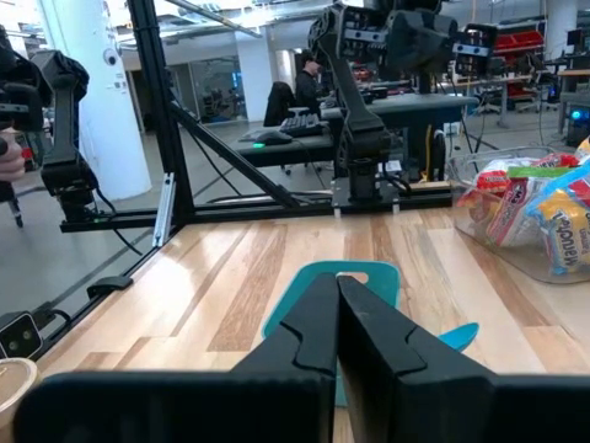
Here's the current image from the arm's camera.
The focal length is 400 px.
* **z offset the spot at pixel <43, 286> from the spot at pixel <515, 220>:** 210.8 centimetres
* **which nearer the spot at pixel <66, 39> vs the spot at pixel <43, 208>:** the spot at pixel <66, 39>
* **the spot at pixel <424, 203> distance from viewpoint:** 74.4 centimetres
* **the spot at pixel <361, 405> vs the spot at pixel <100, 332> farther:** the spot at pixel <100, 332>
